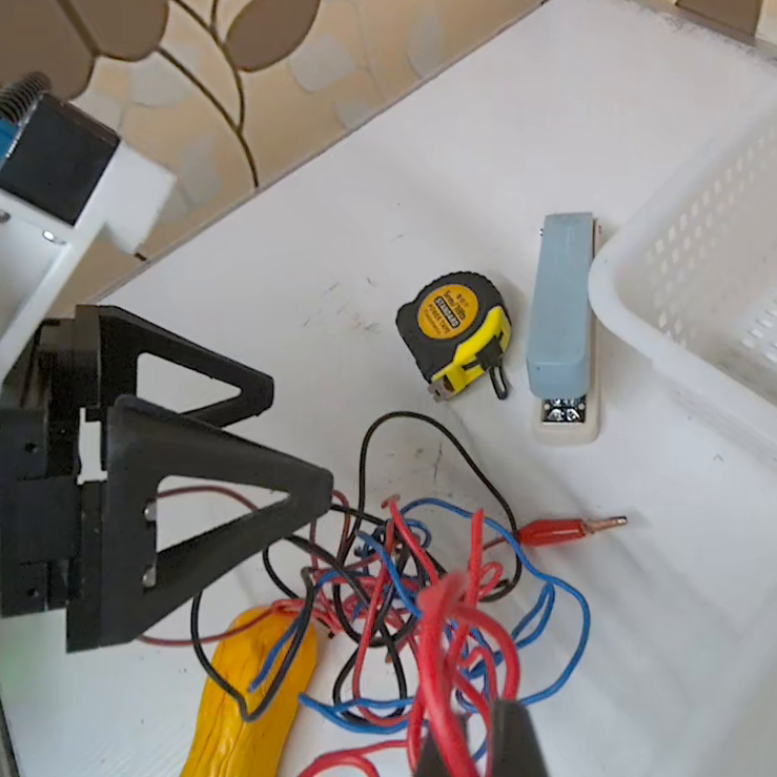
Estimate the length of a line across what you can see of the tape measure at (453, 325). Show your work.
Actual size ≈ 7.6 cm
Endpoints: (452, 273), (456, 393)
Size in the image = √((456 - 452)² + (393 - 273)²) = 120 px
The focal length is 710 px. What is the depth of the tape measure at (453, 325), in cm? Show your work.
Depth = focal length × actual size / size in the image = 710 × 7.6 / 120 = 45.0 cm
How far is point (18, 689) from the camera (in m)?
0.41
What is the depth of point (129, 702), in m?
0.39
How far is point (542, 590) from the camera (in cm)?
37.8
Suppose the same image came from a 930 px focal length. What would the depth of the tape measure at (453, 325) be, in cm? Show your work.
Depth = focal length × actual size / size in the image = 930 × 7.6 / 120 = 58.9 cm
